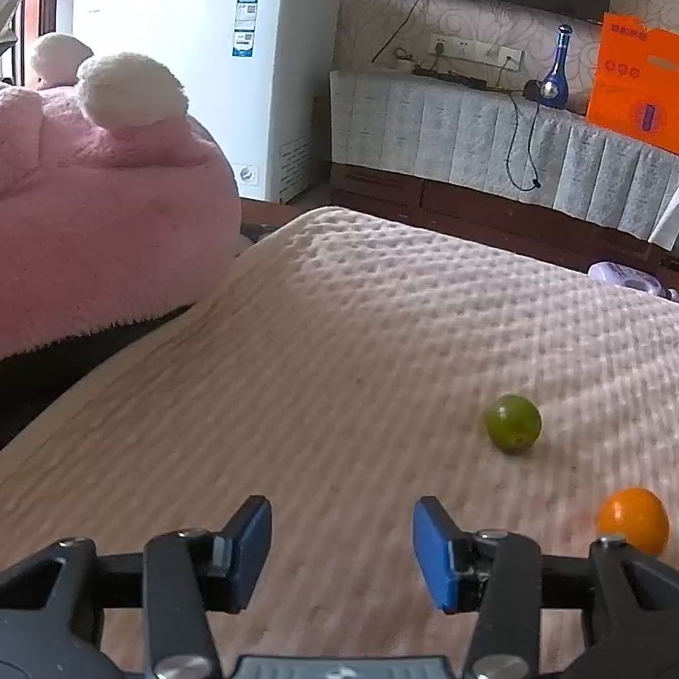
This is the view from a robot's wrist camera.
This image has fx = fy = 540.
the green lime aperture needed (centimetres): 2.8
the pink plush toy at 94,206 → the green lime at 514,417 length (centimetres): 22.4
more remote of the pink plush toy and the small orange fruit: pink plush toy
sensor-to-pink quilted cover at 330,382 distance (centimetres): 27.9
